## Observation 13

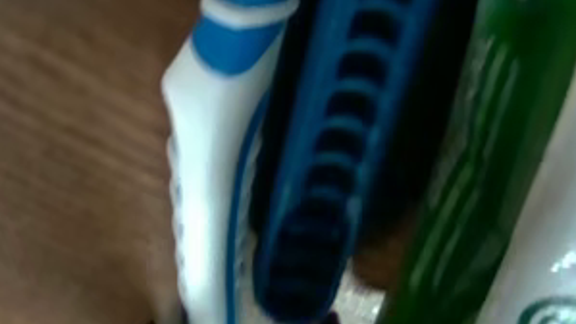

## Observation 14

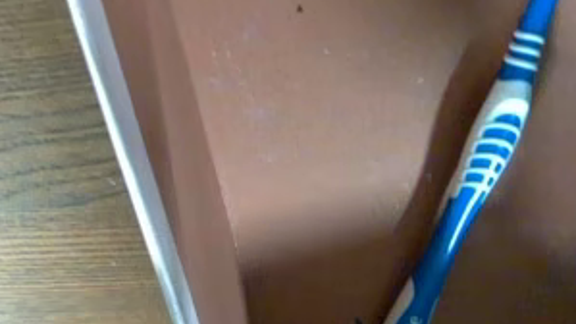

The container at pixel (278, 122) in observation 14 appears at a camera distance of 0.187 meters.
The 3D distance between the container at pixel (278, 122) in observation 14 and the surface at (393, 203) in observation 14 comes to 0.047 meters.
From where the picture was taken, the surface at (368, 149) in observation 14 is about 0.193 meters away.
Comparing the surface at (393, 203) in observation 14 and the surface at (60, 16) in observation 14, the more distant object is the surface at (393, 203) in observation 14.
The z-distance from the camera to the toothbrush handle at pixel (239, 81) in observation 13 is 0.065 meters.
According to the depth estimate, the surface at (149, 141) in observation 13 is 0.081 meters from the camera.
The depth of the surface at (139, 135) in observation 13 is 0.080 meters.
